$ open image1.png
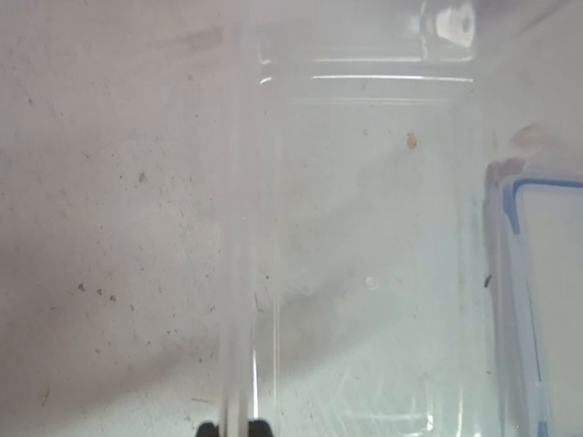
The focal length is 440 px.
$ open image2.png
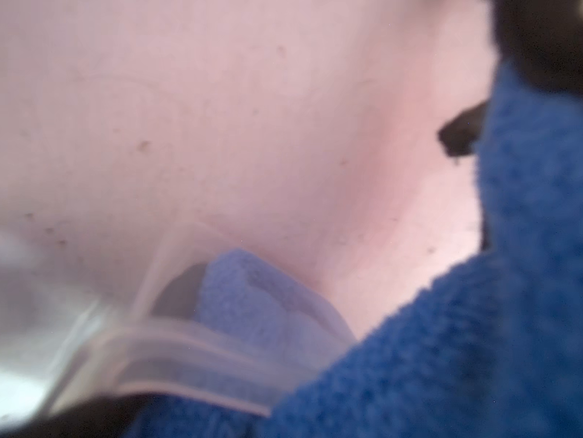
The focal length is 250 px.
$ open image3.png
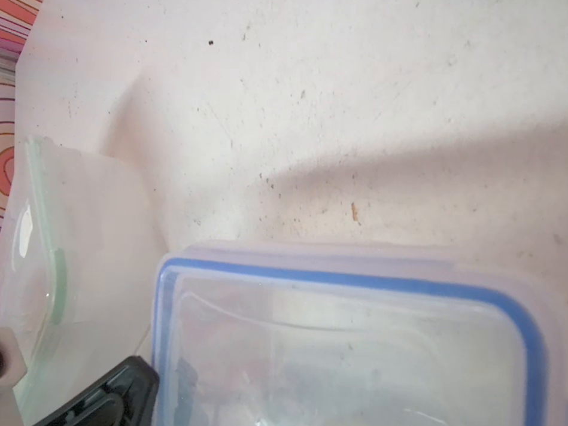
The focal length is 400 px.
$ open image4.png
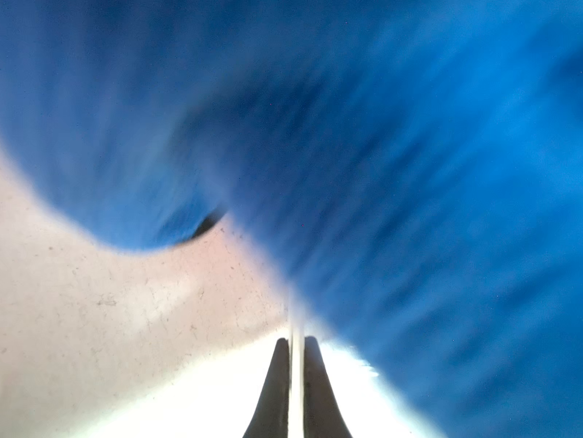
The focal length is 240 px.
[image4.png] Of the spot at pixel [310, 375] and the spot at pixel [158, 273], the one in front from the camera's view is the spot at pixel [310, 375].
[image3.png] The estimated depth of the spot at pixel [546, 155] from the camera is 114 millimeters.
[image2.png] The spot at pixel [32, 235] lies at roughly 71 millimeters from the camera.
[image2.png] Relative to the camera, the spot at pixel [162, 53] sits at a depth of 59 millimeters.
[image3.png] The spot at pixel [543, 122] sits 116 millimeters from the camera.
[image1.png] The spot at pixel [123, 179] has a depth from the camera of 157 millimeters.
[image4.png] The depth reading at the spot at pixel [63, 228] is 118 millimeters.
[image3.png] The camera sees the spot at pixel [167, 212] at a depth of 280 millimeters.
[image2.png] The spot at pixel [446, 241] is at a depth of 103 millimeters.
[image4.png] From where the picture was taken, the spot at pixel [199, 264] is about 136 millimeters away.
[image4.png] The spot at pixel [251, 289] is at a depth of 143 millimeters.
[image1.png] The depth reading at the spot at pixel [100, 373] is 145 millimeters.
